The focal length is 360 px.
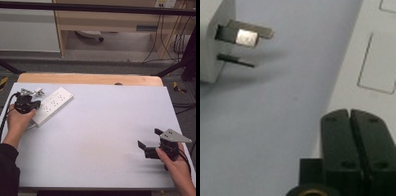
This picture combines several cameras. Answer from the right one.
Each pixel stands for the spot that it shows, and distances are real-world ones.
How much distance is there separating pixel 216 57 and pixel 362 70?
64 mm

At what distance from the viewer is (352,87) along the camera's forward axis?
13.4 cm

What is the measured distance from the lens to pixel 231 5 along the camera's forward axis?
16.3cm

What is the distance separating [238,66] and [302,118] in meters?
0.043

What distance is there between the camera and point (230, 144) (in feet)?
0.490

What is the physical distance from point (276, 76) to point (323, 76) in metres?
0.022

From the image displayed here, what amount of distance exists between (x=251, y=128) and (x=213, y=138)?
1.6 centimetres

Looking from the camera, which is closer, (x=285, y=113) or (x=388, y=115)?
(x=388, y=115)

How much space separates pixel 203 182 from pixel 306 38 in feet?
0.287

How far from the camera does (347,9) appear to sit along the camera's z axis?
0.195 m

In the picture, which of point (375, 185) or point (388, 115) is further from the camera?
point (388, 115)

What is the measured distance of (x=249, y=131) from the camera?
153 mm

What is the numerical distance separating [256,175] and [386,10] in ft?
0.297

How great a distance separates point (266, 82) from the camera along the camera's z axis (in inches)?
6.61

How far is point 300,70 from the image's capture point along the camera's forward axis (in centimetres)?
17.1

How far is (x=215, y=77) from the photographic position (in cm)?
16.2

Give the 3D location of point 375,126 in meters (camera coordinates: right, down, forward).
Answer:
(0.021, 0.008, 0.093)

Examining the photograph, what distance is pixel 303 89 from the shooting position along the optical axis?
0.540 ft

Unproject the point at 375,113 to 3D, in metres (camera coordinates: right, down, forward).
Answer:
(0.028, 0.006, 0.126)

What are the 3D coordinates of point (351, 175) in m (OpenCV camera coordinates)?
(0.011, 0.017, 0.075)

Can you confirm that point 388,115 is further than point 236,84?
No

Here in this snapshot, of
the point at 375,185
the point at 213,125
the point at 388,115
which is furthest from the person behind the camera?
the point at 213,125

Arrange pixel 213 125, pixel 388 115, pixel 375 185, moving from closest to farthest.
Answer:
pixel 375 185
pixel 388 115
pixel 213 125
